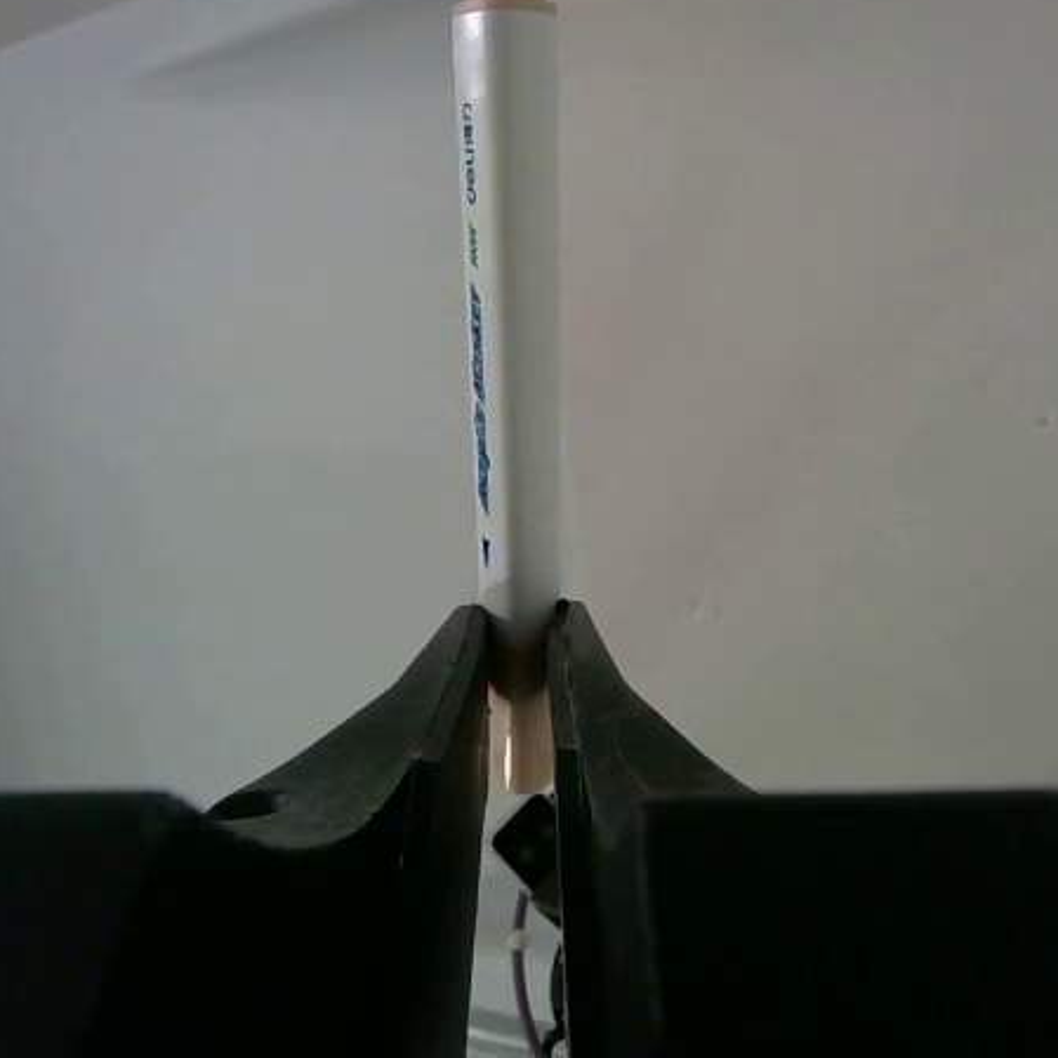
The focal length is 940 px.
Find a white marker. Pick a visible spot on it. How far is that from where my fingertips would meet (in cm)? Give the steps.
Where the fingertips would meet: pixel (525, 620), depth ≈ 14.9 cm
White marker: pixel (503, 20), depth ≈ 11.7 cm
Forward = object depth - fingertip depth = 11.7 - 14.9 = -3.2 cm
Right of the fingertips ≈ -0.2 cm
Down from the fingertips ≈ -8.0 cm
Distance = sqrt(forward^2 + right^2 + down^2) = sqrt((-3.2)^2 + (-0.2)^2 + (-8.0)^2) = 8.6 cm
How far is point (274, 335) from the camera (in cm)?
84.7
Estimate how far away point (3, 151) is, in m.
0.926
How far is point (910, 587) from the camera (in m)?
0.725
